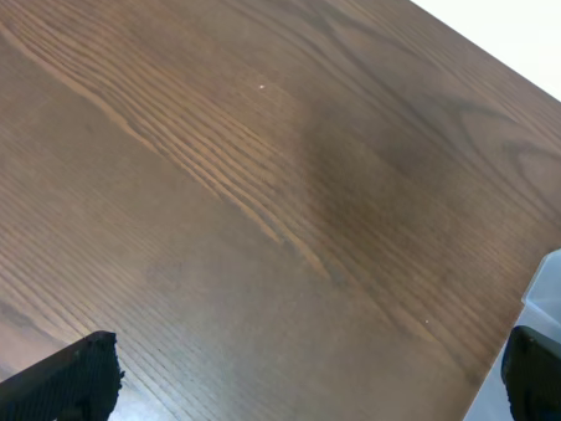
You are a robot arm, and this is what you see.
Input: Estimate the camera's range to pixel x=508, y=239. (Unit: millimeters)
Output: 420 mm from the camera.
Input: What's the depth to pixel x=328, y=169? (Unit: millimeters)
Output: I'd say 428 mm.
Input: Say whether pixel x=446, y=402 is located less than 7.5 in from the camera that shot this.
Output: no
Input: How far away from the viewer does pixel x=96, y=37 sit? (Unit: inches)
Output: The depth is 17.8 in.
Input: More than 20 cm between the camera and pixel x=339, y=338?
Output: yes
